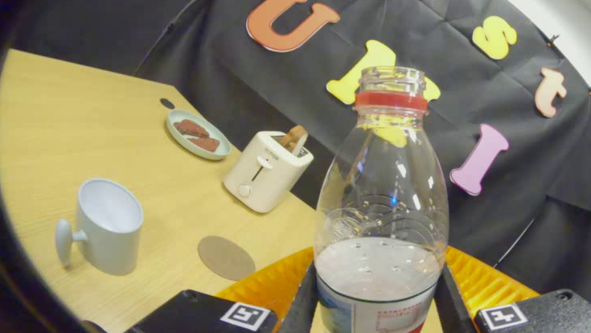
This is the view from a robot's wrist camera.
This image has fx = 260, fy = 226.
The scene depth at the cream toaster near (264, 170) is 0.51 m.
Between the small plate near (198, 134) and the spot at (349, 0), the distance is 0.79 m.
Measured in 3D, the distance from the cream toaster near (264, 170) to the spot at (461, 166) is 0.73 m.
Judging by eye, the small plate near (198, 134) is 0.66 m from the camera.
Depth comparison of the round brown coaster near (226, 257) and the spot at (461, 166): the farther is the spot at (461, 166).
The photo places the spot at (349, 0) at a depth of 0.82 m.
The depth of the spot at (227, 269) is 0.35 m.
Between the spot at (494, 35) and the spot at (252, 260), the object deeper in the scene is the spot at (494, 35).
